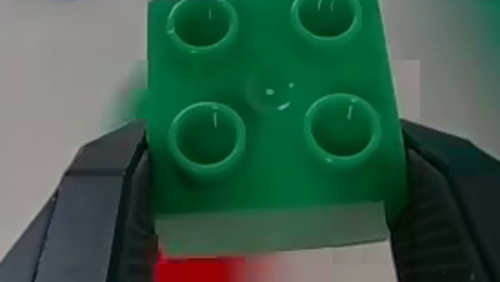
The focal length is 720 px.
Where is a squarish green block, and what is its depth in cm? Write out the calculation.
Pixel: (277, 110)
Opposite edges: (148, 131), (398, 108)
Size in the image = √((398 - 148)² + (131 - 108)²) = 251 px
Actual size ≈ 3.2 cm
Distance from the camera = focal length · actual size / size in the image = 720 · 3.2 / 251 = 9.2 cm
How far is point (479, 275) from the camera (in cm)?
6.5
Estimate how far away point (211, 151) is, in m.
0.091
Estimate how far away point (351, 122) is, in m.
0.090
